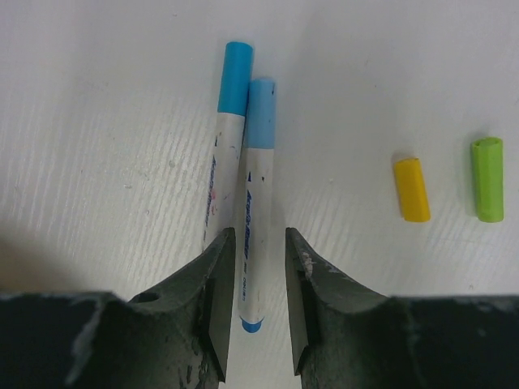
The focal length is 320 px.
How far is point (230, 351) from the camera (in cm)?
17.0
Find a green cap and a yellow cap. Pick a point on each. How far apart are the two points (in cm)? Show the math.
Green cap: pixel (486, 190), depth ≈ 15.5 cm
Yellow cap: pixel (413, 189), depth ≈ 15.3 cm
Offset in the image plane ≈ 3.8 cm
Depth offset = 15.5 − 15.3 = 0.2 cm
Distance = √(offset in the image plane² + depth offset²) = √(3.8² + 0.2²) = 3.8 cm
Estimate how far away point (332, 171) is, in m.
0.16
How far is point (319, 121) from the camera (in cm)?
15.2
